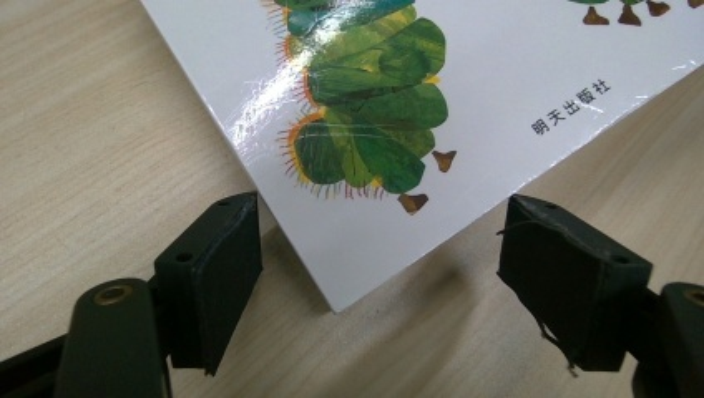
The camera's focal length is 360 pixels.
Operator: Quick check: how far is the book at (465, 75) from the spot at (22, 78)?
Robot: Measured point to point, the book at (465, 75) and the spot at (22, 78) are 139mm apart.
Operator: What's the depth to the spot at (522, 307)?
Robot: The camera sees the spot at (522, 307) at a depth of 112mm.
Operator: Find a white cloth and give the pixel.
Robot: I don't see a white cloth.
